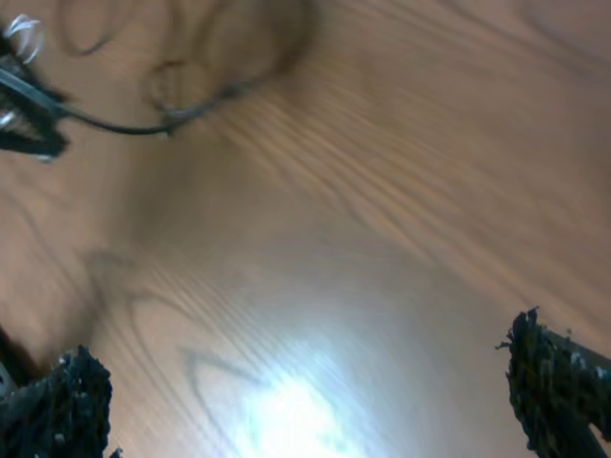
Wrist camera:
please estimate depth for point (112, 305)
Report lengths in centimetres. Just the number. 49.6
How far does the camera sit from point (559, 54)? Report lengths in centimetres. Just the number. 35.9
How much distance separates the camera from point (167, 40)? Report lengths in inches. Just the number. 21.4
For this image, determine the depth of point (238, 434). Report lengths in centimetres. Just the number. 40.5
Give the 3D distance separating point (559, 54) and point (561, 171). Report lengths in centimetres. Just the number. 10.5
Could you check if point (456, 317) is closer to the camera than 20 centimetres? Nope
